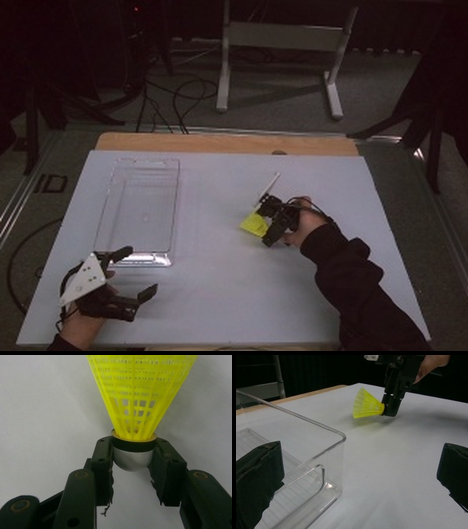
The point at (361, 480) vs the cut-out handle at (315, 478): is the first one nearer the camera? no
The tray at (300, 423) vs the point at (435, 425): is the first one nearer the camera? yes
The point at (440, 514) vs the point at (421, 406): is the first one nearer the camera? yes
The point at (420, 366) vs the point at (351, 498): is the first one nearer the camera? no
Say the depth of the point at (247, 511). Report lengths in metres. Digits only. 0.060
